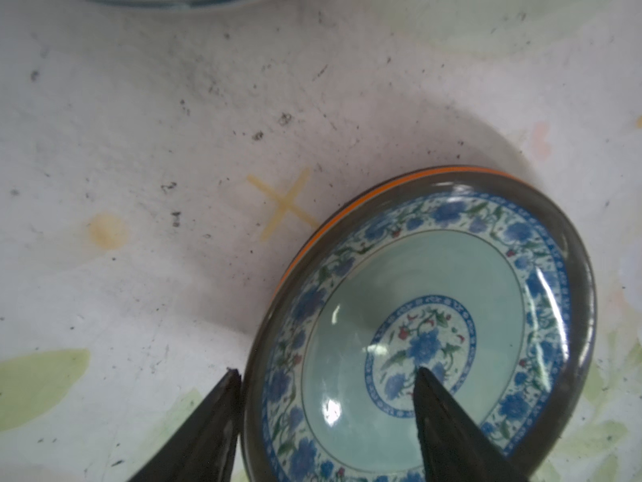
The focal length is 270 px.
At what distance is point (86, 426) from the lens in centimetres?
11.5

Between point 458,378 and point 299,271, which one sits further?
point 458,378

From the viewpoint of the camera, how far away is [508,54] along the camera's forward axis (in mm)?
107

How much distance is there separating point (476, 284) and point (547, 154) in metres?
0.07

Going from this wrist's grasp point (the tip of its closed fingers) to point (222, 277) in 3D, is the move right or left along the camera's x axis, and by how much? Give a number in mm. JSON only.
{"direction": "left", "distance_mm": 41}

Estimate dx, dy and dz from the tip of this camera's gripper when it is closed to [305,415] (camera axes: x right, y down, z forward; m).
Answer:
(-0.008, 0.015, 0.012)

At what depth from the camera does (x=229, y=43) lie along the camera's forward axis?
9.0 cm

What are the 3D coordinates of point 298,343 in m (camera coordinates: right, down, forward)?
(-0.008, 0.035, 0.100)

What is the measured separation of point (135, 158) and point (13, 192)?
0.127ft

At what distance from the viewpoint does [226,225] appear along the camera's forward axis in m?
0.10

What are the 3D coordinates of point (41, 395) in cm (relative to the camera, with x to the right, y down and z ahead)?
(-10.7, 5.5, 10.9)

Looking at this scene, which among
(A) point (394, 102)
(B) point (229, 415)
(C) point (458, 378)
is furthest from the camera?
(C) point (458, 378)

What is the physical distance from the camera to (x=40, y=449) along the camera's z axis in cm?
11.4

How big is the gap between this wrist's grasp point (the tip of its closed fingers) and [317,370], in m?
0.01

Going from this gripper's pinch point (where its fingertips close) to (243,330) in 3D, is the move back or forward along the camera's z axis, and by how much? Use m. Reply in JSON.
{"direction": "forward", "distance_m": 0.021}

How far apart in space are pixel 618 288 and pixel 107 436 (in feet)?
0.87

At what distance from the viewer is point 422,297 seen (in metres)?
0.11

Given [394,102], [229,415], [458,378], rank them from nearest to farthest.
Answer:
[229,415]
[394,102]
[458,378]

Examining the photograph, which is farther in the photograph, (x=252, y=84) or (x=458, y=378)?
(x=458, y=378)

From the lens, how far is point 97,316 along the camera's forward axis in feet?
0.34

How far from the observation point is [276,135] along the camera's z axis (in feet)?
0.33

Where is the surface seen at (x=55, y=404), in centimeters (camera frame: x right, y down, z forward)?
(-10.3, 6.0, 11.1)

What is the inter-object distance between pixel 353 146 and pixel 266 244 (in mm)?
50

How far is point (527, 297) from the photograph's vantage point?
121mm

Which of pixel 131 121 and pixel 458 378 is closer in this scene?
pixel 131 121

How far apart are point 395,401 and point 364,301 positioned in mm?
47

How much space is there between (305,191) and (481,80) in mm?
85
